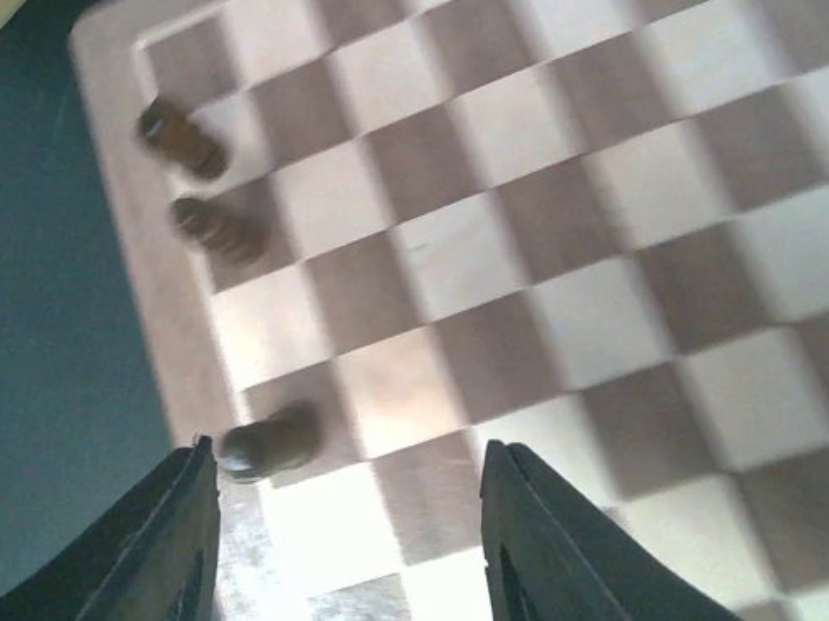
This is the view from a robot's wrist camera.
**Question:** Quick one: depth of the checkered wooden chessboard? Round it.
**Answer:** Around 19 cm

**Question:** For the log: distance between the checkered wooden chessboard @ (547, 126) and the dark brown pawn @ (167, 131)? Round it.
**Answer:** Around 11 cm

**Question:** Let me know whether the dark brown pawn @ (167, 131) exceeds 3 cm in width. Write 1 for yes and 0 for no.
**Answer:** 0

